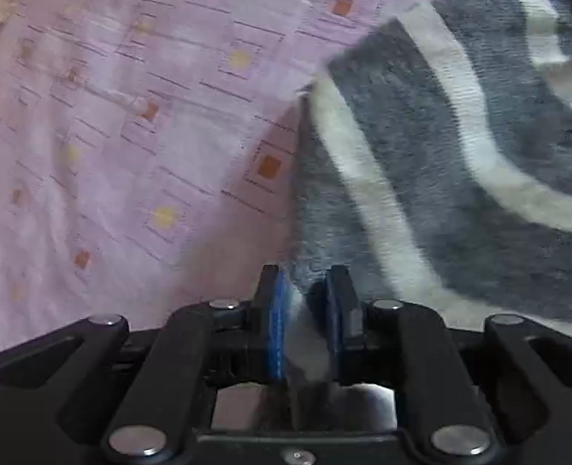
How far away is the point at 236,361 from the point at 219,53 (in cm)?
20.9

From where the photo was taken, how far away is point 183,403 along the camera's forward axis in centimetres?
6.9

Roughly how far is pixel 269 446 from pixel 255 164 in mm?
195

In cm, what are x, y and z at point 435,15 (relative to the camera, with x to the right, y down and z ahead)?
(5.1, -7.3, 17.4)

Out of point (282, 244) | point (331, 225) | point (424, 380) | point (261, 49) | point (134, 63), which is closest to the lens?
point (424, 380)

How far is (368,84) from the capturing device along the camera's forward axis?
182 millimetres

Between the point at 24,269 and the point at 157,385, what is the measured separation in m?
0.258

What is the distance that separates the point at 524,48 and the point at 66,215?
244mm

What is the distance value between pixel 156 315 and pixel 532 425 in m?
0.204

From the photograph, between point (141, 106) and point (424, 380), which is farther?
point (141, 106)

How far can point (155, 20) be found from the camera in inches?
11.93

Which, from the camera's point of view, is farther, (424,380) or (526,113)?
(526,113)

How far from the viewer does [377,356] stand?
10.0cm

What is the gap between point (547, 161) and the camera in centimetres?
15.8

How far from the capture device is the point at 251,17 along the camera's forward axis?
0.272 meters

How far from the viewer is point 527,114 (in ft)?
0.543

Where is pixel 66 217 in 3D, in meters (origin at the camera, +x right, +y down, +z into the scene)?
(-0.122, -0.005, 0.290)

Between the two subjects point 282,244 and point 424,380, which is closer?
point 424,380

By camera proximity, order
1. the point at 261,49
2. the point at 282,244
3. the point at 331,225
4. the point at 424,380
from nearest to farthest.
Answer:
1. the point at 424,380
2. the point at 331,225
3. the point at 282,244
4. the point at 261,49

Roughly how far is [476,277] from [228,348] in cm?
8.4

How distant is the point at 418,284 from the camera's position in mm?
156

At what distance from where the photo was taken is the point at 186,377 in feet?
0.250

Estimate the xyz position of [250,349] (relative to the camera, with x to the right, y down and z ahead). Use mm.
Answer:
(-7, 22, 102)
